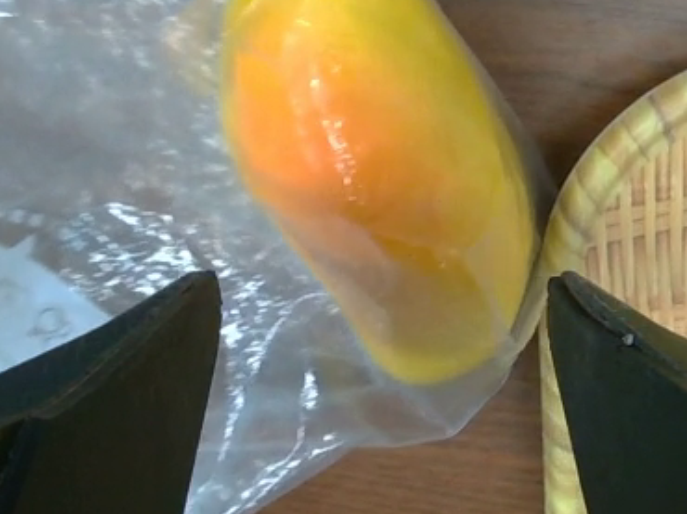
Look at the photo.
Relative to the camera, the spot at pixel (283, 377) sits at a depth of 9.2 in.
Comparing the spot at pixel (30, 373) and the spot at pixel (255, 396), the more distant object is the spot at pixel (255, 396).
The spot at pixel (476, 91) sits 6.5 in from the camera.
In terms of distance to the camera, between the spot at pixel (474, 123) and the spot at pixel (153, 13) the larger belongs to the spot at pixel (153, 13).
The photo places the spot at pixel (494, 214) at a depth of 6.5 in.
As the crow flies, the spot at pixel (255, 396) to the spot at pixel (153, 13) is 4.7 in.
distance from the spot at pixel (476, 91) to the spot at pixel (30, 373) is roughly 4.4 in
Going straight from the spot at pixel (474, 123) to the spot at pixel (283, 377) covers 4.3 in.
